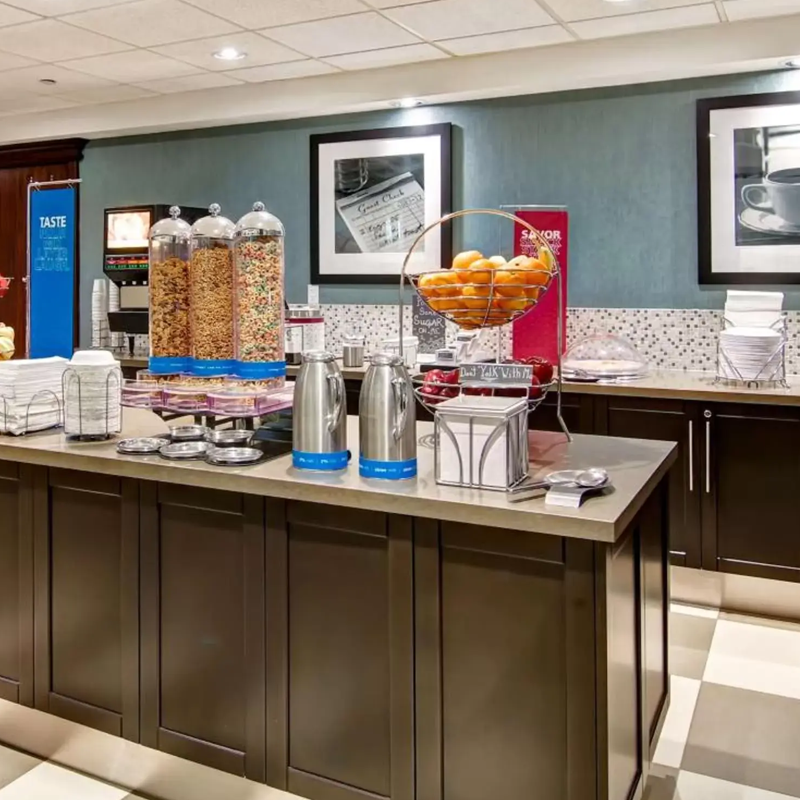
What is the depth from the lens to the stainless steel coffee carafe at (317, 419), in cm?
260.9
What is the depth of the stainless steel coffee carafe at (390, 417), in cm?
247.5
